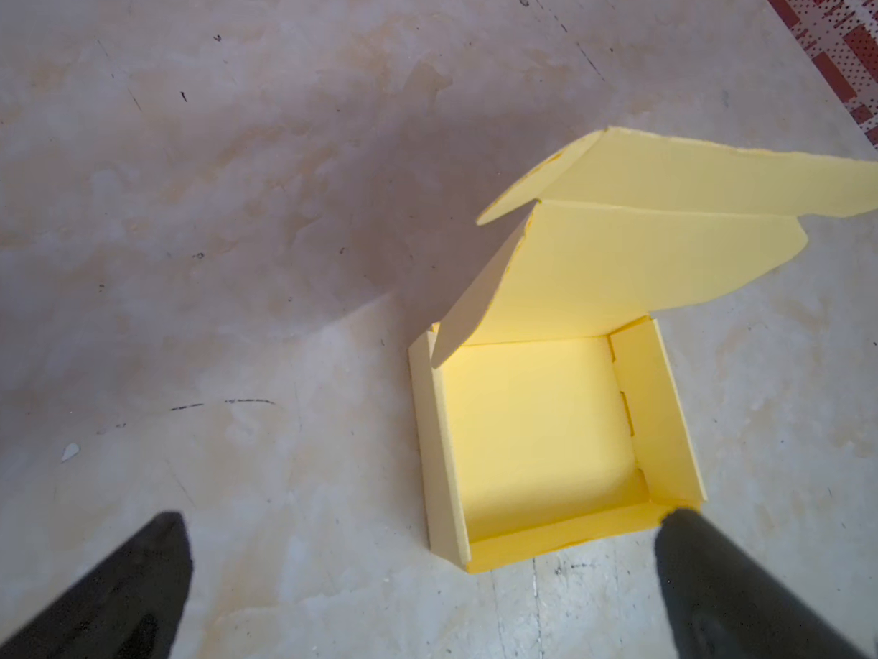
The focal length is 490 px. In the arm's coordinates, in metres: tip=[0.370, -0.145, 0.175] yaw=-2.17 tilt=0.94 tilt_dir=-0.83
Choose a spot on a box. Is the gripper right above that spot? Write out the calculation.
Box: at (539, 435)
Going straight down, the gripper lands at: (316, 523)
Offset right in the image ≈ 0.130 m
Offset up in the image ≈ 0.043 m
Image right, in the arm's axes = (cos(yaw), sin(yaw)) = (cos(-2.17), sin(-2.17)) = (-0.564, -0.826)
Image up, in the arm's axes = (-sin(yaw), cos(yaw)) = (0.826, -0.564)
Move = offset right · image right + offset up · image up = 0.130 · (-0.564, -0.826) + 0.043 · (0.826, -0.564) = (-0.038, -0.132) m
Goal = tip + move = (0.370, -0.145) + (-0.038, -0.132) = (0.332, -0.277) m
Length of the move = √((-0.038)² + (-0.132)²) = 0.137 m
Lined up (within 0.02 m)? 0.137 ≥ 0.02, so no
